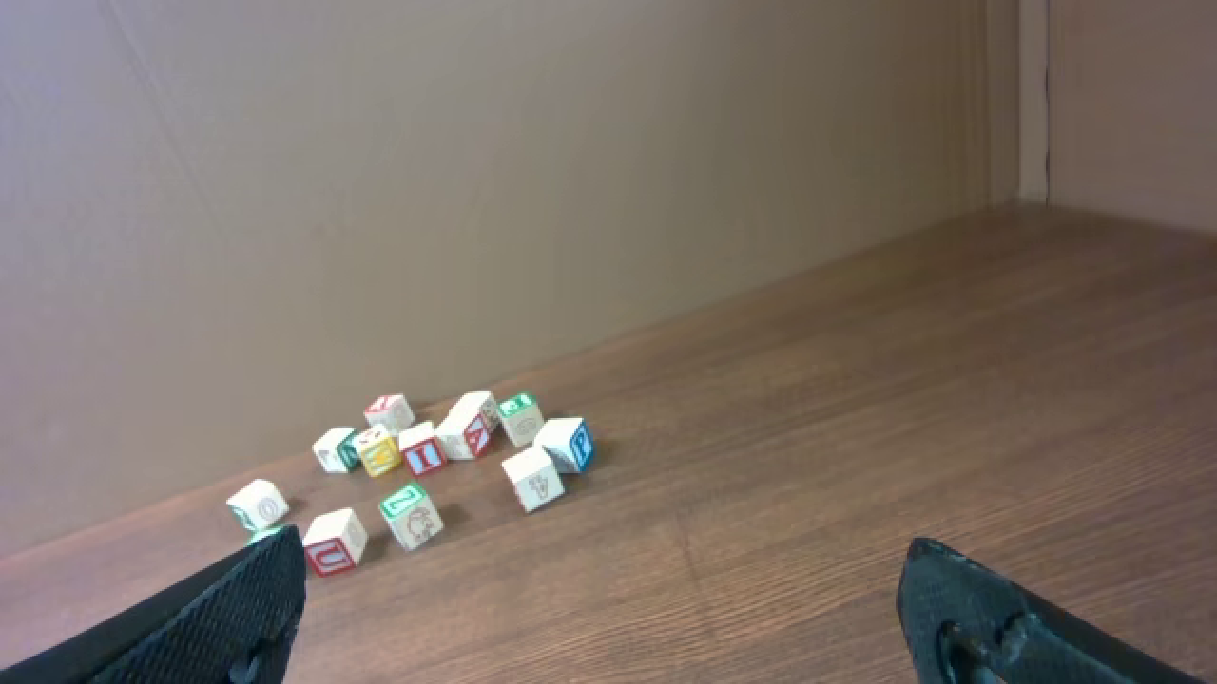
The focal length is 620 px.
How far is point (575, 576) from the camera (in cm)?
36.4
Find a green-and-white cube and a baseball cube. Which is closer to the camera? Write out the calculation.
Green-and-white cube: at (518, 409), depth ≈ 50.3 cm
Baseball cube: at (407, 510), depth ≈ 42.7 cm
Comparison: 42.7 < 50.3
Closer to the camera: baseball cube
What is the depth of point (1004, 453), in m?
0.350
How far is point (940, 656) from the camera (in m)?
0.084
